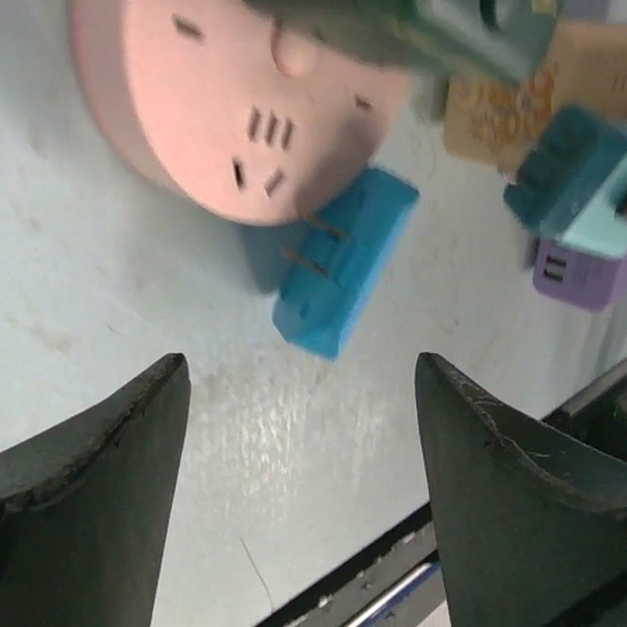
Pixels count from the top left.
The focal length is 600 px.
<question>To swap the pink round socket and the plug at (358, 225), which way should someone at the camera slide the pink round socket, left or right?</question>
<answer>right</answer>
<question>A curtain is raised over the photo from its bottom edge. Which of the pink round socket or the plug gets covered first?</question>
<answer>the plug</answer>
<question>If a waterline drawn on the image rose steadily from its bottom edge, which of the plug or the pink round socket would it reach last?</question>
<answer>the pink round socket</answer>
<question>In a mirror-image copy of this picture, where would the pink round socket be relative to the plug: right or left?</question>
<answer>right</answer>
